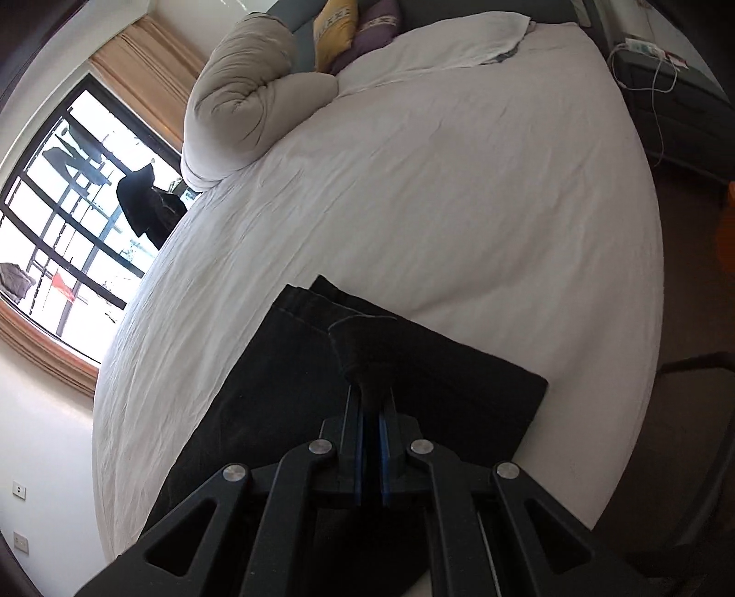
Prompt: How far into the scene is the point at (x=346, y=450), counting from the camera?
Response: approx. 3.1 inches

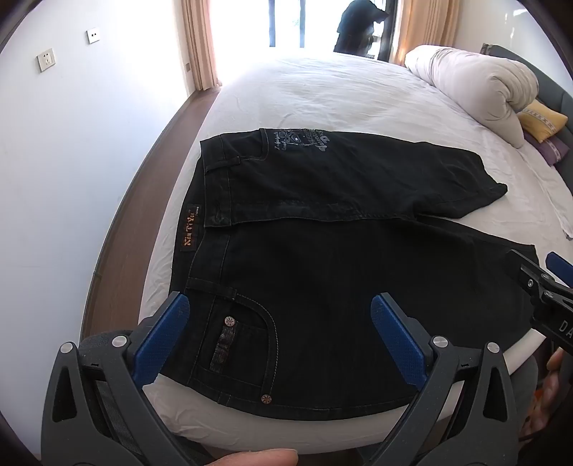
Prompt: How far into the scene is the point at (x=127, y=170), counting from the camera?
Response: approx. 53.2 inches

